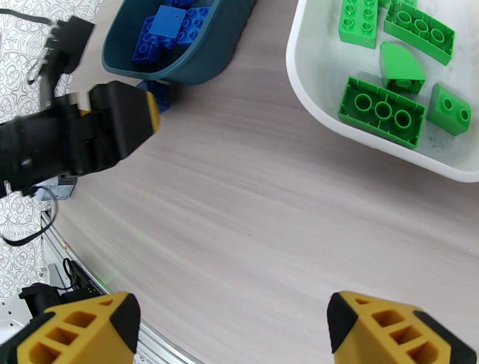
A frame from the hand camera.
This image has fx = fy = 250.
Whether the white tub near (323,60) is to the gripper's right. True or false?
True
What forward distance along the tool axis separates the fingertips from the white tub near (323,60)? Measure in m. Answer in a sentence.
To be level with the white tub near (323,60), the gripper must still advance 0.149m.
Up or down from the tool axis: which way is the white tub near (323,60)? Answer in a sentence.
For pointing at the white tub near (323,60), the required vertical shift in gripper coordinates is up.
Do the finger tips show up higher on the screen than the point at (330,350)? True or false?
True.
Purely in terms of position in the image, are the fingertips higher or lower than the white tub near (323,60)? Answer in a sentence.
In the image, the fingertips appear lower than the white tub near (323,60).
